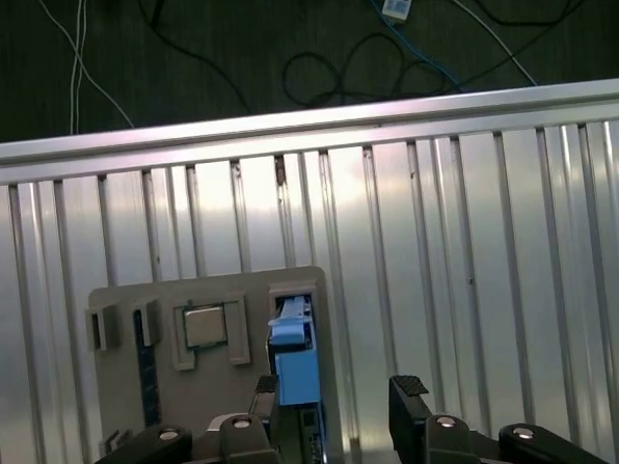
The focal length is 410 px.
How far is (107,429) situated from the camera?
0.355m

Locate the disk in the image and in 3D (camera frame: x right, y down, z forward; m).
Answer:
[294, 366], at (-0.008, 0.068, 0.207)

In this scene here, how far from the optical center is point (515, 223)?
1.223 ft

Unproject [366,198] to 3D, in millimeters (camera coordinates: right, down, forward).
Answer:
(51, -30, 371)

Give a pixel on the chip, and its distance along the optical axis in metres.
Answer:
[206,327], 0.349 metres

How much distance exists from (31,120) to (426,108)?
4.186 ft

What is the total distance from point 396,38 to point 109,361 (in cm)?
118.6

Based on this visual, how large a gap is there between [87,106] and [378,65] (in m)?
0.871

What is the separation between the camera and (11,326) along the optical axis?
1.194 feet

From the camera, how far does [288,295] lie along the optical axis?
0.325 meters

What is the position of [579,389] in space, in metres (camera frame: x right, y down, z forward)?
(0.245, 0.143, 0.369)

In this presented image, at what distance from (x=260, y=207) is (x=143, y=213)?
0.104 m

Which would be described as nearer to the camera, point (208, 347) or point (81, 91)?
point (208, 347)

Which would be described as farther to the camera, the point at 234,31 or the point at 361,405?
the point at 234,31

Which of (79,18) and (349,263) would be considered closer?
(349,263)

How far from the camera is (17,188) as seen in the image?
1.215 feet

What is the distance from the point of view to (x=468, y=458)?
0.309ft

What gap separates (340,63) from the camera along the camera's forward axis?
1218 mm

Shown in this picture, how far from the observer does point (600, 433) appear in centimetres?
36.9
